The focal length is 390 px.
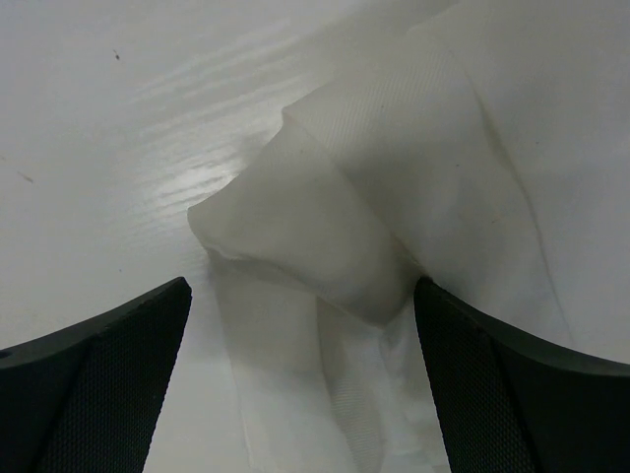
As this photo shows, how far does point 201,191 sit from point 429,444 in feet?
0.466

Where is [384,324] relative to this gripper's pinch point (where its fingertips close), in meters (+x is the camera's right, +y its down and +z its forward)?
(0.034, 0.017, 0.004)

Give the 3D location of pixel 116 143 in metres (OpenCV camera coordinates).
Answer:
(-0.077, -0.038, 0.149)

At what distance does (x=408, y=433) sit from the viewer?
0.163 metres

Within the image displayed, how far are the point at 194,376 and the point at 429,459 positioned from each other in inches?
4.39

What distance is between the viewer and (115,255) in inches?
6.44

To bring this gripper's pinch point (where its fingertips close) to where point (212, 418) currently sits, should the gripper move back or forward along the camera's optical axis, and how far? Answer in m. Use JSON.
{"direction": "forward", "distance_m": 0.035}

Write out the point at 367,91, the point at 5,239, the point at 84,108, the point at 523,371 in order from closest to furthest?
the point at 523,371 < the point at 367,91 < the point at 84,108 < the point at 5,239

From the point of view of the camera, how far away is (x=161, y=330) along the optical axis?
0.121m

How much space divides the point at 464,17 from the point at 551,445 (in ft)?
0.397

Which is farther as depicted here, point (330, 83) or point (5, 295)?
point (5, 295)

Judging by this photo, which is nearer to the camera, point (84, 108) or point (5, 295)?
point (84, 108)

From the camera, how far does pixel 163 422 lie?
189 mm

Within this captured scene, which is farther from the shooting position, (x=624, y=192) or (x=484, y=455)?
(x=624, y=192)

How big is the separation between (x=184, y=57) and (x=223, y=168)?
0.041 meters

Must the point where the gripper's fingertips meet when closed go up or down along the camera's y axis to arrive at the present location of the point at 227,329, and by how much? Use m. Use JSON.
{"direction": "down", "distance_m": 0.022}

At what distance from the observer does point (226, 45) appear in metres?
0.134

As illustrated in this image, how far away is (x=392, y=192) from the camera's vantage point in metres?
0.131

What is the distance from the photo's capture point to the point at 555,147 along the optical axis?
130 millimetres

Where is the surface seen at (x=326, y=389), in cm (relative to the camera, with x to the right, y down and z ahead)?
(0.5, 6.4, 16.5)

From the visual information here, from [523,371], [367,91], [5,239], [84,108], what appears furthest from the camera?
[5,239]

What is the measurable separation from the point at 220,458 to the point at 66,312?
103 mm

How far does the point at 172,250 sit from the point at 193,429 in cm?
9.3

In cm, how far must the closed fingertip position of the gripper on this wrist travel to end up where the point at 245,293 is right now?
2.5

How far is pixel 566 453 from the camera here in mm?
62

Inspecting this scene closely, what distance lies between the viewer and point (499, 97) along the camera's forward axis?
0.410 feet

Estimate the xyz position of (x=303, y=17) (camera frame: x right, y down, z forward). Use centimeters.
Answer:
(-0.4, -7.5, 12.9)
